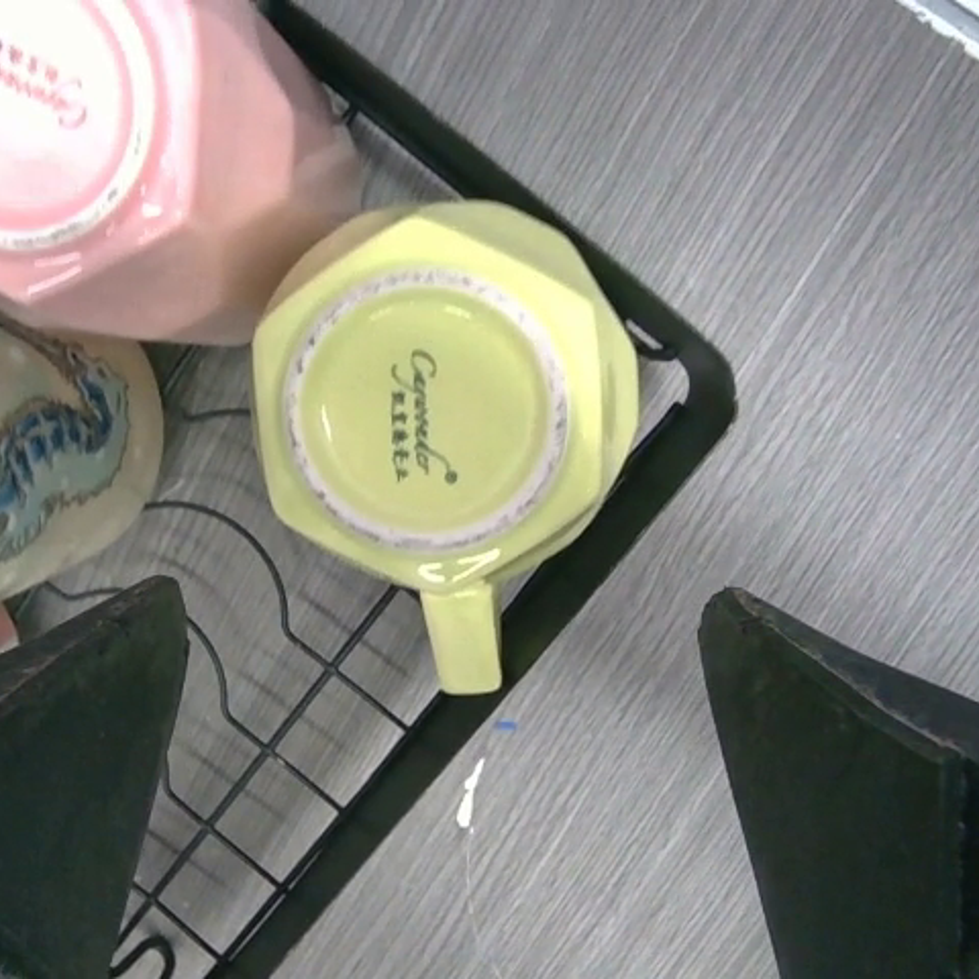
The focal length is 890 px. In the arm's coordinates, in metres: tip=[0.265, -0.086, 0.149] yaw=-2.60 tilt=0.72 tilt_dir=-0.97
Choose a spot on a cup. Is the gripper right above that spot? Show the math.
Cup: at (441, 345)
Going straight down, the gripper lands at: (442, 600)
Offset right in the picture ≈ 0.001 m
Offset up in the picture ≈ 0.044 m
Picture right, in the arm's axes = (cos(yaw), sin(yaw)) = (cos(-2.60), sin(-2.60)) = (-0.857, -0.516)
Picture up, in the arm's axes = (-sin(yaw), cos(yaw)) = (0.516, -0.857)
Move = offset right * picture right + offset up * picture up = 0.001 * (-0.857, -0.516) + 0.044 * (0.516, -0.857) = (0.022, -0.038) m
Goal = tip + move = (0.265, -0.086) + (0.022, -0.038) = (0.287, -0.124) m
Length of the move = sqrt(0.022^2 + (-0.038)^2) = 0.044 m
Lined up (within 0.02 m)? 0.044 >= 0.02, so no
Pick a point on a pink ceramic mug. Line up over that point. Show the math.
Pink ceramic mug: at (105, 151)
Going straight down, the gripper lands at: (442, 600)
Offset right in the picture ≈ -0.054 m
Offset up in the picture ≈ 0.076 m
Picture right, in the arm's axes = (cos(yaw), sin(yaw)) = (cos(-2.60), sin(-2.60)) = (-0.857, -0.516)
Picture up, in the arm's axes = (-sin(yaw), cos(yaw)) = (0.516, -0.857)
Move = offset right * picture right + offset up * picture up = -0.054 * (-0.857, -0.516) + 0.076 * (0.516, -0.857) = (0.085, -0.037) m
Goal = tip + move = (0.265, -0.086) + (0.085, -0.037) = (0.350, -0.123) m
Length of the move = sqrt(0.085^2 + (-0.037)^2) = 0.093 m
Lined up to begin with (within 0.02 m)? 0.093 >= 0.02, so no
